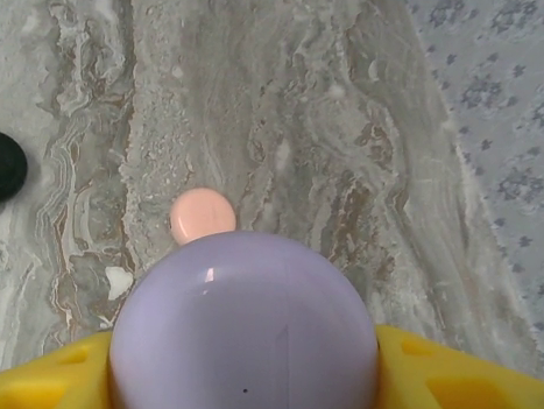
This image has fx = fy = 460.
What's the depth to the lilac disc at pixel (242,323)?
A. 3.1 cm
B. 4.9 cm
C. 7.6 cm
C.
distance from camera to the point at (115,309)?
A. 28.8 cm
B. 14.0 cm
A.
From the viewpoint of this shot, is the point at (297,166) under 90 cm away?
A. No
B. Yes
B.
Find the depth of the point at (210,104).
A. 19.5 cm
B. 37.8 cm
B.
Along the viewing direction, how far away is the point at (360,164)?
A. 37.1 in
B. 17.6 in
B.
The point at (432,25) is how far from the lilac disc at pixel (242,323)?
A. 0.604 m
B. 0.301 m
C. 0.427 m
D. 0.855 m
A.
